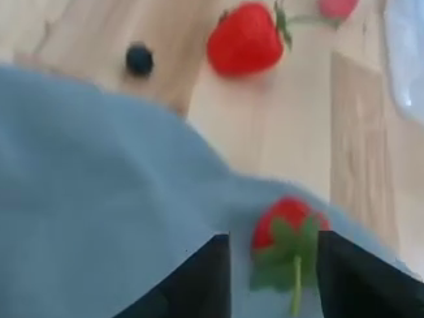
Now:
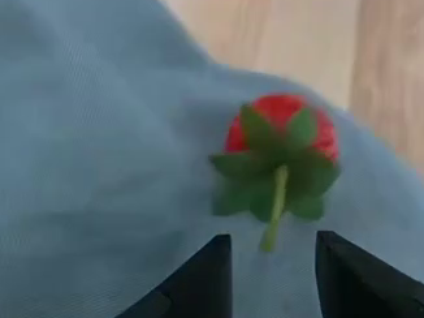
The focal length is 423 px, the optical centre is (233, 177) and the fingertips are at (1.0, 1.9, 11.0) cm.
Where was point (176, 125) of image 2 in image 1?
[215, 227]
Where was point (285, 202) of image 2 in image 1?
[301, 280]
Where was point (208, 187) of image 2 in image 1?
[242, 270]
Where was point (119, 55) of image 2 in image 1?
[173, 175]
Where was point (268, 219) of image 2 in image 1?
[291, 293]
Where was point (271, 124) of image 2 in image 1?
[287, 224]
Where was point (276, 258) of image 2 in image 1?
out of view
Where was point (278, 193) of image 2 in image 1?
[297, 275]
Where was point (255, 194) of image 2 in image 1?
[278, 275]
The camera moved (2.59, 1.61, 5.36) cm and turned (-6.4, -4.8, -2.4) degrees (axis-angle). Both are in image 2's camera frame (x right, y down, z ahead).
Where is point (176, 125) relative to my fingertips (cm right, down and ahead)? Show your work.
Match in image 1: (215, 227)
Lens distortion: small
With the camera's turn undone = (215, 227) rotated by (6.4, 4.8, 2.4) degrees = (249, 179)
Parallax in x = 249 - 176 = 73 px
Pixels from centre = 249 - 233 = 16 px
Depth = (focal length * move right - pixels from centre * move ahead) / parallax = (423 * 2.59 - 16 * 5.36) / 73 = (1095.57 - 85.76) / 73 = 1009.81 / 73 = 13.8 cm
Right of the camera = (x - centre x) * depth / focal length = (176 - 233) * 13.8 / 423 = -1.9 cm
Down from the camera = (y - centre y) * depth / focal length = (125 - 177) * 13.8 / 423 = -1.7 cm
Offset = (right, down, depth) - fingertips = (-1.9, -1.7, 13.8) - (1.0, 1.9, 11.0) = (-2.9, -3.6, 2.8) cm
Between the fingers? no
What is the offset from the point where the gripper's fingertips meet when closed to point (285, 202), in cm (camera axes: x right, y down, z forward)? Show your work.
Match in image 1: (301, 280)
Lens distortion: small
With the camera's turn undone = (301, 280) rotated by (6.4, 4.8, 2.4) degrees = (333, 236)
Parallax in x = 333 - 285 = 48 px
Pixels from centre = 333 - 233 = 100 px
Depth = (focal length * move right - pixels from centre * move ahead) / parallax = (423 * 2.59 - 100 * 5.36) / 48 = (1095.57 - 536) / 48 = 559.57 / 48 = 11.7 cm
Right of the camera = (x - centre x) * depth / focal length = (285 - 233) * 11.7 / 423 = 1.4 cm
Down from the camera = (y - centre y) * depth / focal length = (202 - 177) * 11.7 / 423 = 0.7 cm
Offset = (right, down, depth) - fingertips = (1.4, 0.7, 11.7) - (1.0, 1.9, 11.0) = (0.4, -1.2, 0.7) cm
Between the fingers? maybe
